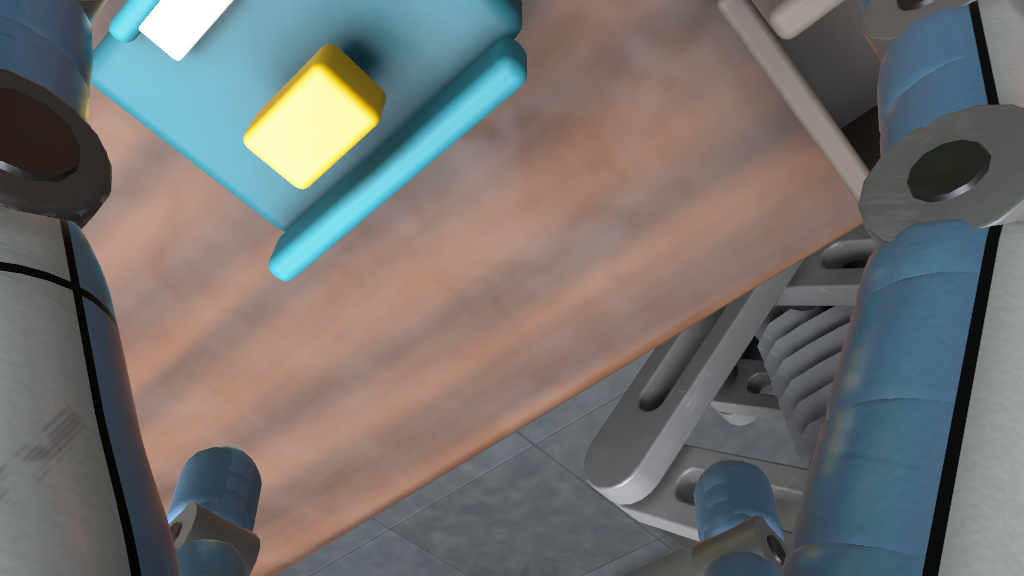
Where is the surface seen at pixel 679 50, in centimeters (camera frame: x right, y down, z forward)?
(5.4, -7.6, 24.6)

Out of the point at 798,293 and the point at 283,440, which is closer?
the point at 283,440

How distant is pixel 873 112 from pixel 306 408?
25.8 centimetres

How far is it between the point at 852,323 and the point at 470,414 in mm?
298

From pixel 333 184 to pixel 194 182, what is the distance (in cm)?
6.4

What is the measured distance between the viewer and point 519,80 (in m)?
0.205

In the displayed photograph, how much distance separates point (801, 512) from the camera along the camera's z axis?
0.177 feet

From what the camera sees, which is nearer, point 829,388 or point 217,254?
point 217,254

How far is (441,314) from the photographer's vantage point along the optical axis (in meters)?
0.314

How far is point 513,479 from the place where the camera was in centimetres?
151.0

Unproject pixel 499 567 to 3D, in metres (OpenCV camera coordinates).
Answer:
(-0.028, 0.616, 1.698)

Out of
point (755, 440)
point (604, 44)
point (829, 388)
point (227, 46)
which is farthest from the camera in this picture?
point (755, 440)

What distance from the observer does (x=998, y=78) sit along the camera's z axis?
2.57 inches

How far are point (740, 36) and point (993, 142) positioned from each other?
13.6 cm

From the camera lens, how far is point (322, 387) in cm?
34.1

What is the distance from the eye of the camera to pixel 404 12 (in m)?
0.213

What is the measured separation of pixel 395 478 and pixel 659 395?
21.0 cm

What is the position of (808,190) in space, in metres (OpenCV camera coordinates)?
(0.107, -0.035, 0.278)

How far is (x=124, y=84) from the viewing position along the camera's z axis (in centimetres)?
22.7

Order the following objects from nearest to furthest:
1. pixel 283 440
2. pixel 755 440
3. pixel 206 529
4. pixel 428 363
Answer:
pixel 206 529 → pixel 428 363 → pixel 283 440 → pixel 755 440

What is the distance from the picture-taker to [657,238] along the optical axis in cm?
29.1

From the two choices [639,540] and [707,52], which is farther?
[639,540]
